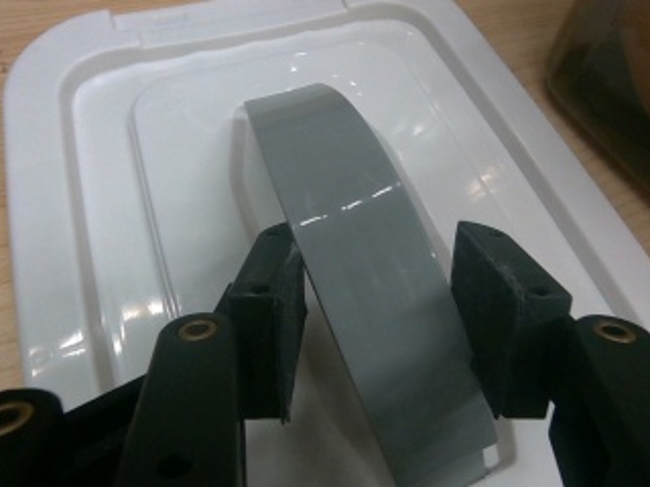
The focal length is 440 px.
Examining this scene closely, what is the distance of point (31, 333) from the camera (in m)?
0.12

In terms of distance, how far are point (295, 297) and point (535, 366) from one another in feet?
0.15

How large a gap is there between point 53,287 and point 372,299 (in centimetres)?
9.5

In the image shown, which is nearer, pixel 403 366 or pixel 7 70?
pixel 403 366

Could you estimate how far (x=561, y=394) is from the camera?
69 mm

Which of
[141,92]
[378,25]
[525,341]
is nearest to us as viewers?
[525,341]

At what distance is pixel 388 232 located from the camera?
0.301 feet

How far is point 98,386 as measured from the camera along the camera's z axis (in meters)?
0.12

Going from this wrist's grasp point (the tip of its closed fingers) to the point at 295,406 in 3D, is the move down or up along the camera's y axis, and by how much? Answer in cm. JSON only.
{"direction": "down", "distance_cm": 3.6}

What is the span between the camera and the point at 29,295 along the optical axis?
0.13m

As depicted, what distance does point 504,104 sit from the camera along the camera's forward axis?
169mm

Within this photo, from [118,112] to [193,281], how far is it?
7.1 cm

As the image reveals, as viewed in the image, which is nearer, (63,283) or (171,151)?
(63,283)

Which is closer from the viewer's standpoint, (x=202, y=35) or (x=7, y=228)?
(x=7, y=228)

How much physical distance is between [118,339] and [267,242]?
5.9cm

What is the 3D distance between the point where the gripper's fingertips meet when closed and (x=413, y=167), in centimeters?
5.6

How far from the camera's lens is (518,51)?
0.18 meters

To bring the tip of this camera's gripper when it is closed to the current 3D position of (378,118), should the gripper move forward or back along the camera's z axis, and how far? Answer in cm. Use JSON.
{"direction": "forward", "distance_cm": 4.9}

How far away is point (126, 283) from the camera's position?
129 mm

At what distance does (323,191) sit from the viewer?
0.09 meters

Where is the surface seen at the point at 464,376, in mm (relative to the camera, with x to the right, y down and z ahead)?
(28, 27, 88)

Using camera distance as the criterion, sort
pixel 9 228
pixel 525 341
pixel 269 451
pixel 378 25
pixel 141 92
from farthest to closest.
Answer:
pixel 378 25 → pixel 141 92 → pixel 9 228 → pixel 269 451 → pixel 525 341

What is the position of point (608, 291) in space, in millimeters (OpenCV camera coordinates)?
(90, 15, 137)

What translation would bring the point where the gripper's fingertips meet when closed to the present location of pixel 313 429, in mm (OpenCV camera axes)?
(-16, 41, 2)

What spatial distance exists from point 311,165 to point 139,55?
4.38 inches

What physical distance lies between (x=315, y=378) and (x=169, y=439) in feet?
0.21

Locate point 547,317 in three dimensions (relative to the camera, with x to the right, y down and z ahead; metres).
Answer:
(0.037, 0.012, 0.071)
